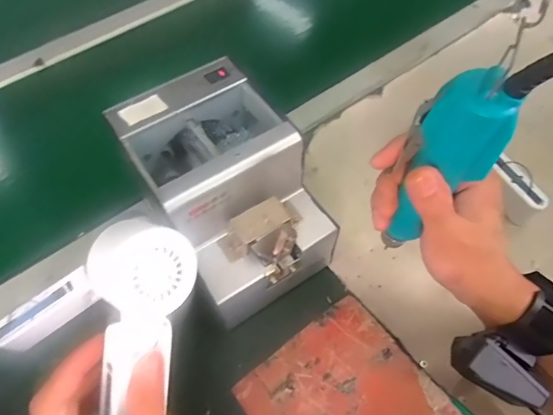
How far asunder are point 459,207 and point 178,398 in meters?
0.269

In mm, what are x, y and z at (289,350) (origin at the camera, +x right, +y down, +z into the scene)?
(10, 117, 352)

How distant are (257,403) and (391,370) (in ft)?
0.358

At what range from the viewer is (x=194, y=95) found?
0.365 meters

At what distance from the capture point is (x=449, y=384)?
0.370 m

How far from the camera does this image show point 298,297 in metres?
0.409

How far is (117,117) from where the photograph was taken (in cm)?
34.6

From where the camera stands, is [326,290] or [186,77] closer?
[186,77]

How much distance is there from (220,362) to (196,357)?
0.87 inches

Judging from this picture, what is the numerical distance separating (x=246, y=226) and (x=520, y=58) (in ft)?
1.519

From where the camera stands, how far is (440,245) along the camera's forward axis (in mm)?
281

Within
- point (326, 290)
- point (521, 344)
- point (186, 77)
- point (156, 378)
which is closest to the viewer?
point (156, 378)

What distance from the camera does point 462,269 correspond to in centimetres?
29.1

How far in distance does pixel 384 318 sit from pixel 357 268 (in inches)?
2.13

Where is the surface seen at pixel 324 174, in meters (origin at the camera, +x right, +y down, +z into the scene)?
(0.055, -0.038, 0.494)

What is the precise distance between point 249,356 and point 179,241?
6.45 inches

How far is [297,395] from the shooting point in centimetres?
33.4

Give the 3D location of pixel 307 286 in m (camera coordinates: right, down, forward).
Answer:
(0.029, 0.075, 0.412)

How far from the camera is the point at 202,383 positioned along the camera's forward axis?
0.369 metres

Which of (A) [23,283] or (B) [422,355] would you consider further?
(A) [23,283]

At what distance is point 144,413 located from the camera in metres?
0.258

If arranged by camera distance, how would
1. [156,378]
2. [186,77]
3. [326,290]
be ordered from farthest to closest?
[326,290], [186,77], [156,378]

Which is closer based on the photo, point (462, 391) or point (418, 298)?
point (462, 391)
